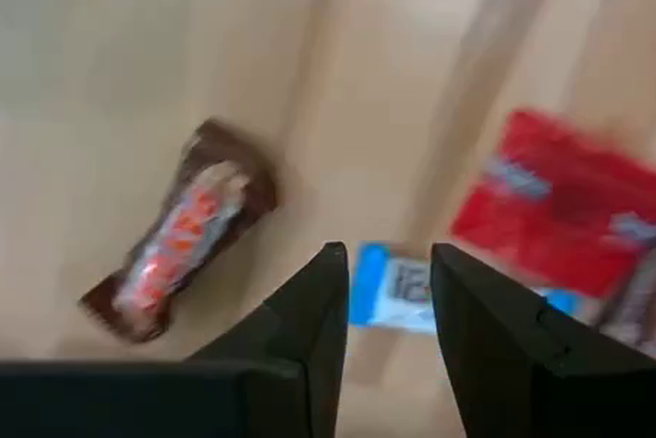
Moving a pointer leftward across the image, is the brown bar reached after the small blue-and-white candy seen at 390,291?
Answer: Yes.
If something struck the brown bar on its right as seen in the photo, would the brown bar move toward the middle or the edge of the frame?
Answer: The edge.
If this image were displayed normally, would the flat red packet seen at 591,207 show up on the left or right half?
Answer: Right.
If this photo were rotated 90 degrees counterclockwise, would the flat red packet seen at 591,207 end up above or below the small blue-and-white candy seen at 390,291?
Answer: Above.
